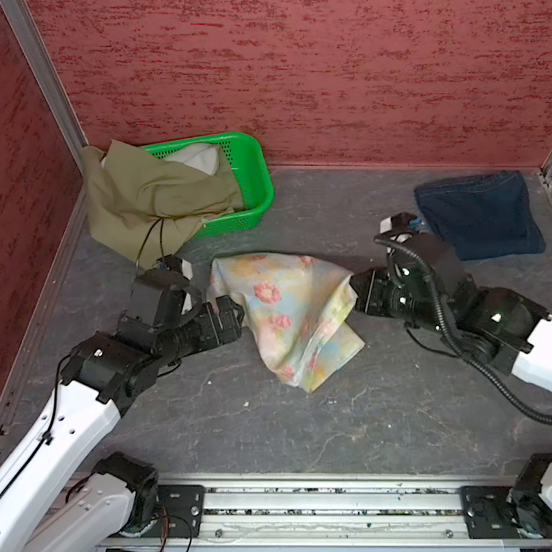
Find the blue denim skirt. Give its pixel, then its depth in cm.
(472, 216), 112.5 cm
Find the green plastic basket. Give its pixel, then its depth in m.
(249, 163), 1.186 m
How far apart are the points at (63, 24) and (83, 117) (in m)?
0.246
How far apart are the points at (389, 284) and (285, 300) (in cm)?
29.3
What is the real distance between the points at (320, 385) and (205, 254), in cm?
37.9
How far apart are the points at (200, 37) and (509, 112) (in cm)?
72.5
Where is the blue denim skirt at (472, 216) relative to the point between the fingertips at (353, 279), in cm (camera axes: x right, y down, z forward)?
31.7, -9.7, 37.1
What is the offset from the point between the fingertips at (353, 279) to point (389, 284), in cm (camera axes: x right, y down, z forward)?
3.8, -0.8, -10.2
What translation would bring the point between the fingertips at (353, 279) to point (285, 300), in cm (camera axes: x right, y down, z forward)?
-11.1, 5.8, 14.2
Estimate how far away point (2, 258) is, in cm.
91.9
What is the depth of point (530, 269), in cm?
105.8
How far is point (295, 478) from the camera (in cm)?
80.4
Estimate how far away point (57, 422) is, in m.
0.477
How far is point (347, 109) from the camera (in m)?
1.129
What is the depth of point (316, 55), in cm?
101.5
